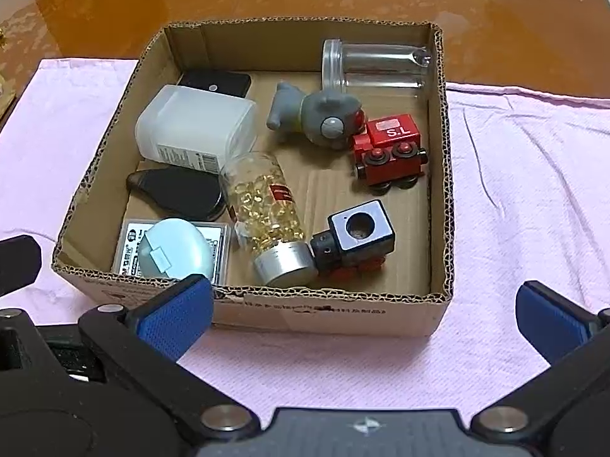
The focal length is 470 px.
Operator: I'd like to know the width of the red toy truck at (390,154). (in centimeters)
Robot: 4.9 cm
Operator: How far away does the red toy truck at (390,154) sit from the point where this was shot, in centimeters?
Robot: 33.7 cm
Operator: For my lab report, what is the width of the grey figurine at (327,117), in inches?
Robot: 1.5 in
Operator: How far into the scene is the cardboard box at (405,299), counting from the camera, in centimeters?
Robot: 24.4 cm
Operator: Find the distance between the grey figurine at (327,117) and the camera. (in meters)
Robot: 0.343 m
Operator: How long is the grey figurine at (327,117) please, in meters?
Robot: 0.072 m
